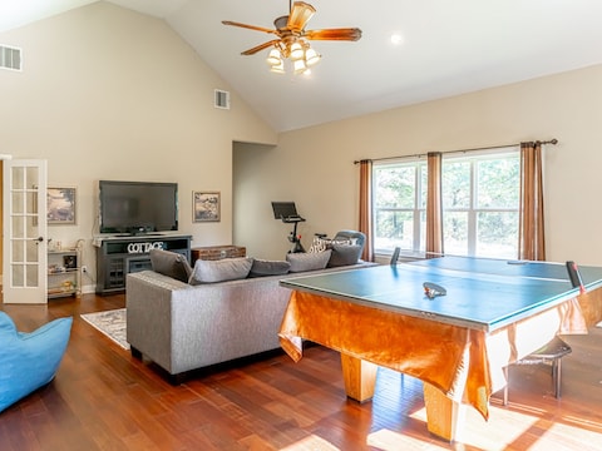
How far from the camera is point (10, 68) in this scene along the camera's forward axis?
6.06m

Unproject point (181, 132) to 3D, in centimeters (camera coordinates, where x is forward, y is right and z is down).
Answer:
(788, -227, -177)

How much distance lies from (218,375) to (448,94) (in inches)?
202

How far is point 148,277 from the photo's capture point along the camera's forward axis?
12.2 ft

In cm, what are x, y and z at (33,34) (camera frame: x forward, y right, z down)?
(622, -407, -290)

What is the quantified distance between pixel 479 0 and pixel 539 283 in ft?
11.4

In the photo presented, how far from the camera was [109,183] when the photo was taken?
6781 mm

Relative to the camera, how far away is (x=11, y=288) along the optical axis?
5.83 metres

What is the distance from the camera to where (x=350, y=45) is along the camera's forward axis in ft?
20.2

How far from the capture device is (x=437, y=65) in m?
5.89

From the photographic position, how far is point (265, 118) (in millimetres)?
9051

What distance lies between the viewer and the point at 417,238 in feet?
22.5

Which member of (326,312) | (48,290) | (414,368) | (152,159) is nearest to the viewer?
(414,368)

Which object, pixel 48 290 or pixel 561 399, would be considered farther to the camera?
pixel 48 290

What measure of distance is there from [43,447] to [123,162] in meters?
5.65

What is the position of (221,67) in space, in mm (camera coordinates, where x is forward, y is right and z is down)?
(8060, -1540, -3052)

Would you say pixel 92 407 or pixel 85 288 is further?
pixel 85 288

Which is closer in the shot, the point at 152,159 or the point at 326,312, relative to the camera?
the point at 326,312

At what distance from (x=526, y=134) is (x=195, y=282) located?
4.65 meters

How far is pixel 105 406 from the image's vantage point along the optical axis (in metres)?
2.83

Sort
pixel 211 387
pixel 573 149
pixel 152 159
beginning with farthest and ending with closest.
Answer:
pixel 152 159, pixel 573 149, pixel 211 387

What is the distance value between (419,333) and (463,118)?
192 inches

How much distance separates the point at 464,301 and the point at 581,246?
389 centimetres
